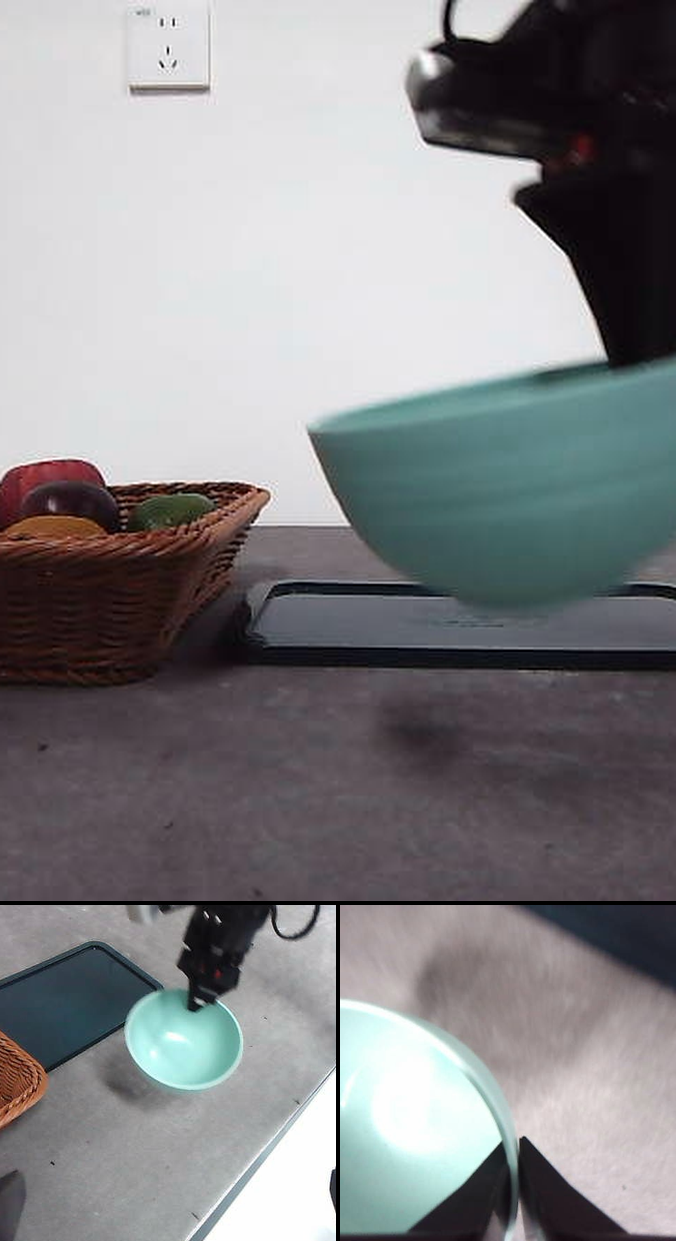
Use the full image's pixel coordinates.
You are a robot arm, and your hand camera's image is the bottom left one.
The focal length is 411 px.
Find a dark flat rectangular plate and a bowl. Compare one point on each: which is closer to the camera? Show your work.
Dark flat rectangular plate: at (64, 998), depth ≈ 57.9 cm
Bowl: at (184, 1039), depth ≈ 50.0 cm
Depths: 50.0 < 57.9
Closer to the camera: bowl
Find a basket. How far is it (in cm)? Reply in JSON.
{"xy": [1, 1056], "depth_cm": 43.7}
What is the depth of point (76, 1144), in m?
0.449
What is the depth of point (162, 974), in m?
0.663
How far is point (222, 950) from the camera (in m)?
0.410
